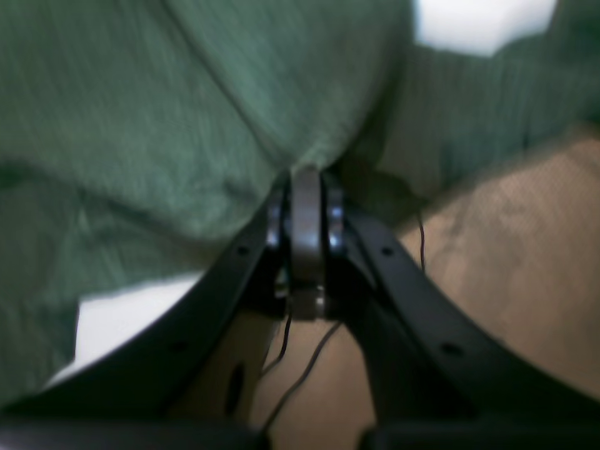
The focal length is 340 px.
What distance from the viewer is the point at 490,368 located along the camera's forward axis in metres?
0.051

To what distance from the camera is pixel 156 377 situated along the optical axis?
52mm

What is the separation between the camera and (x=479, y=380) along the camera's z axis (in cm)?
4.9

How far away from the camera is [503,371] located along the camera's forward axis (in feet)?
0.165

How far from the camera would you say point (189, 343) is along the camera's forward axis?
58 millimetres

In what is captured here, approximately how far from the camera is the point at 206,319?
6.2cm

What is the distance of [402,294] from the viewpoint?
0.064 metres
